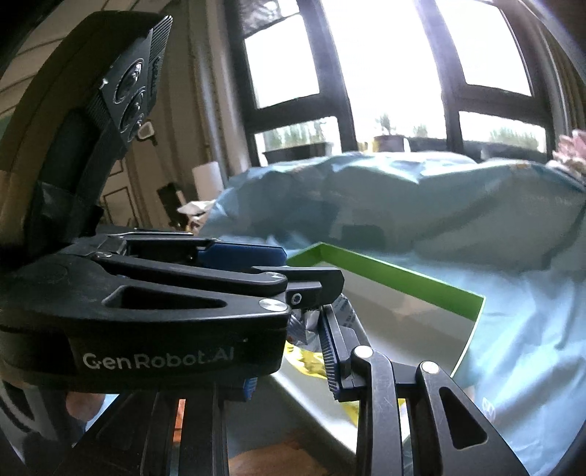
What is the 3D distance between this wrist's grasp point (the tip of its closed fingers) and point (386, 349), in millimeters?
172

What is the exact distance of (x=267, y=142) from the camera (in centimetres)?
137.6

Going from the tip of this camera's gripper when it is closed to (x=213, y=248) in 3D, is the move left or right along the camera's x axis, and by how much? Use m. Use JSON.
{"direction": "left", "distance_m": 0.045}

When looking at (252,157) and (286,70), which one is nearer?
(286,70)

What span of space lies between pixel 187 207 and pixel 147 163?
1422mm

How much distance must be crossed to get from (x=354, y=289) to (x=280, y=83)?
1335mm

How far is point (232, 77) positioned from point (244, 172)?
3.100ft

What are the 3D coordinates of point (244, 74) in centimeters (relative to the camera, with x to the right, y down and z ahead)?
(-30.8, -115.4, 112.9)

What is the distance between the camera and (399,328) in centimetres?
25.5

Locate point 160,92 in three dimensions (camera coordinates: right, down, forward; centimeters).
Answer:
(-102.7, -125.1, 123.4)

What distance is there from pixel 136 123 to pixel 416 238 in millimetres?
481

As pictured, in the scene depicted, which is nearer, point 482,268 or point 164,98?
point 482,268

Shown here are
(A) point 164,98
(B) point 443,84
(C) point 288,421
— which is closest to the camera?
(C) point 288,421

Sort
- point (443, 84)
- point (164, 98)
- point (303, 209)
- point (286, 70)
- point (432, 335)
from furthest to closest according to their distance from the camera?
point (164, 98) → point (286, 70) → point (443, 84) → point (303, 209) → point (432, 335)

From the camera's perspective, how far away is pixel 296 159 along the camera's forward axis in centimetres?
132.5

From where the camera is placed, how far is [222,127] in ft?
4.13

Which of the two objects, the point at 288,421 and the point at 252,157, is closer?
the point at 288,421

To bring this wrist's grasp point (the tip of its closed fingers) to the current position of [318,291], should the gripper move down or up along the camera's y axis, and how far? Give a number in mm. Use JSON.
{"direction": "up", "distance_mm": 20}

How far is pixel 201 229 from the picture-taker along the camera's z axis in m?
0.76

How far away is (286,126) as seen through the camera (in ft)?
4.00

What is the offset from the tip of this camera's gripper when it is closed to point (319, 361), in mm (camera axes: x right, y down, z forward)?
(29, 80, 87)

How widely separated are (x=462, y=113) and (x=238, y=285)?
1.25m

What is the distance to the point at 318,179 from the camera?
1.858 ft

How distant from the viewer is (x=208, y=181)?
3.831 ft

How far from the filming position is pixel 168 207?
4.226 feet

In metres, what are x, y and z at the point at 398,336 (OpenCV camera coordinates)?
(0.134, 0.107, 0.244)

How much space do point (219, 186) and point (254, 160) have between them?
0.36 m
